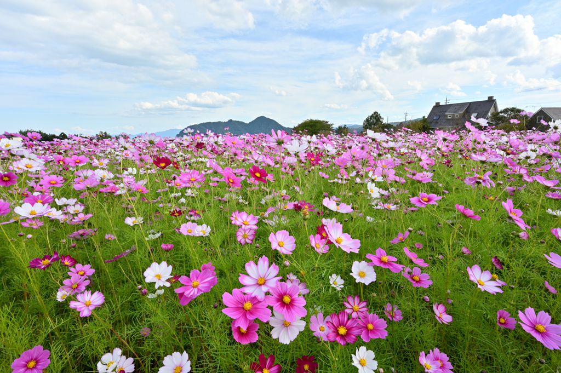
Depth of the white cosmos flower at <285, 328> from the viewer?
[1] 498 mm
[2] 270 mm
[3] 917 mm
1
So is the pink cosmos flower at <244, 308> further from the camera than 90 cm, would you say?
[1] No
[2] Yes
1
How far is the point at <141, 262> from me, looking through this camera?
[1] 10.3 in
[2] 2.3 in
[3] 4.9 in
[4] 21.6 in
4
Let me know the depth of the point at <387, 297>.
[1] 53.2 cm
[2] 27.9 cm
1
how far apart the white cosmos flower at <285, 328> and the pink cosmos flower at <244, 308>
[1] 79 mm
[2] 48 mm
1
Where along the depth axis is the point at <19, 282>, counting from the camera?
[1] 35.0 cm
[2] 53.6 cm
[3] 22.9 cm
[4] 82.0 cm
2
